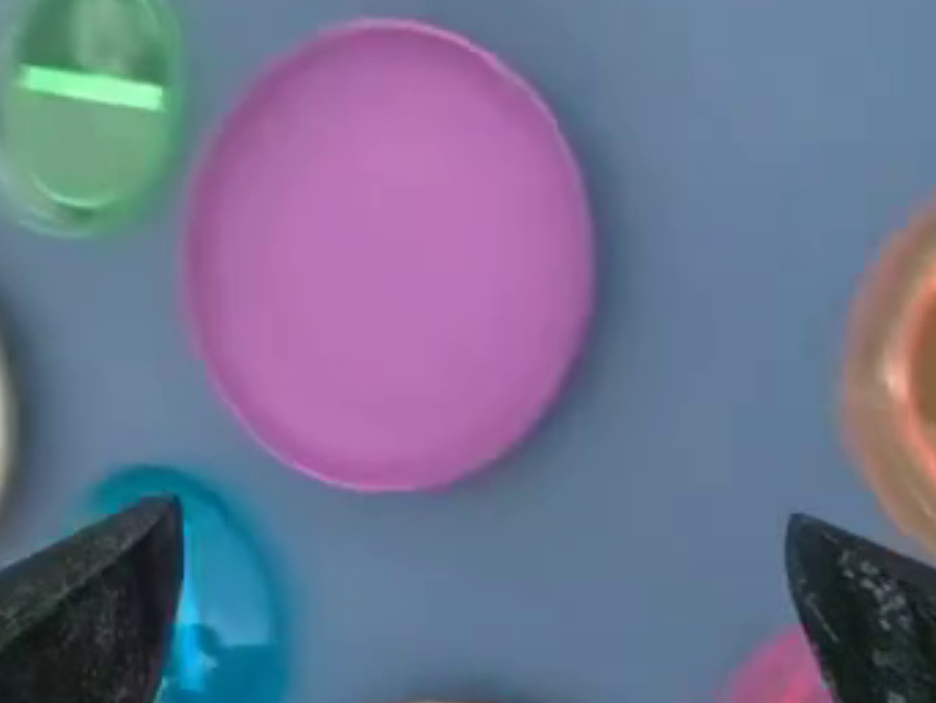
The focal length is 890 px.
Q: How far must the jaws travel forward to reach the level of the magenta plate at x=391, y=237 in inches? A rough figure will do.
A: 11 in.
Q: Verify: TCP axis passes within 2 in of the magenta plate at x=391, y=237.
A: Yes.
